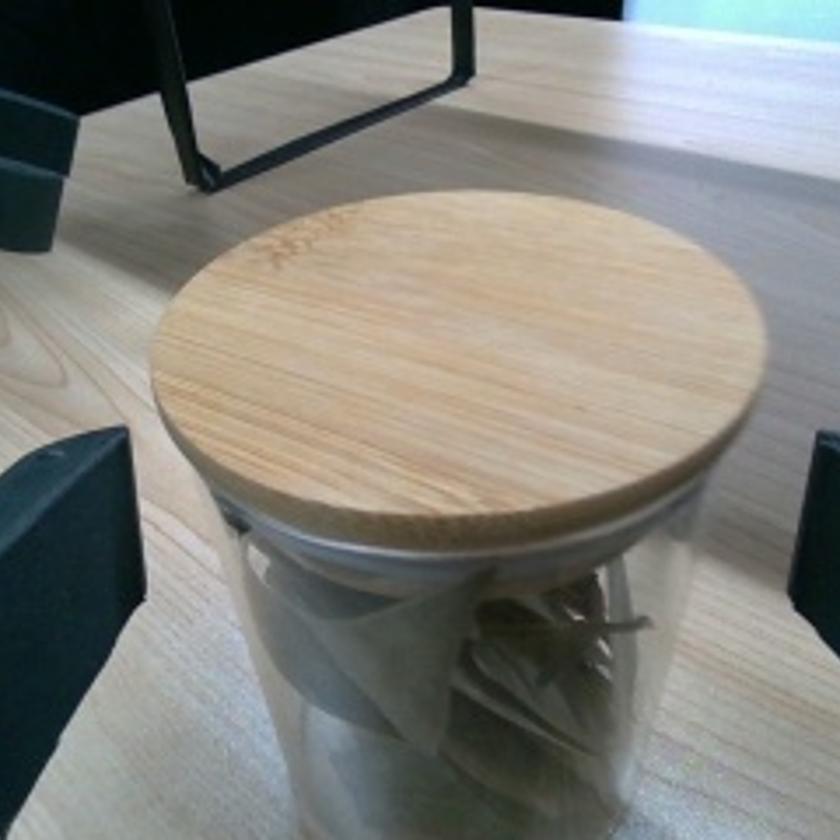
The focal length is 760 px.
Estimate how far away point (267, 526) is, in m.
0.07
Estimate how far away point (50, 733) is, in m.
0.07
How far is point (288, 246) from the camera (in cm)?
10.5
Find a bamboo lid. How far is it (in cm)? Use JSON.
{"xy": [456, 365], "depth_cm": 7.9}
